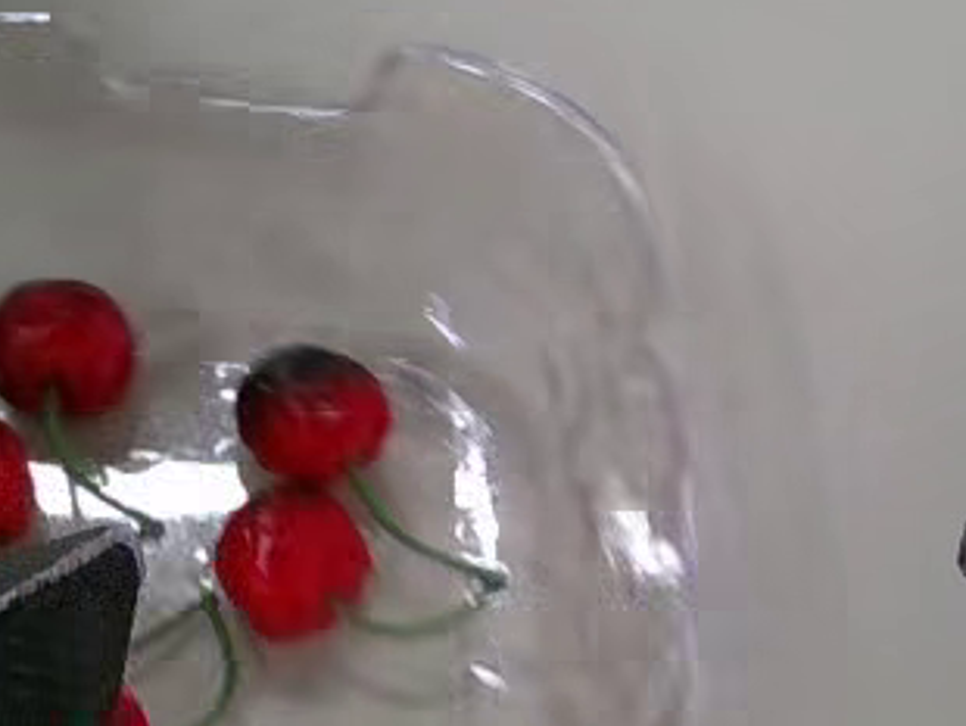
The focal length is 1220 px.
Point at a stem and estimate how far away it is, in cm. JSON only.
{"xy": [481, 571], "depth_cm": 26.0}
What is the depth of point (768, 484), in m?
0.273
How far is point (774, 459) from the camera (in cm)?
27.7
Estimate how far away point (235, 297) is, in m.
0.279
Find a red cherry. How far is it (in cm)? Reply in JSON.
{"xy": [294, 562], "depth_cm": 23.7}
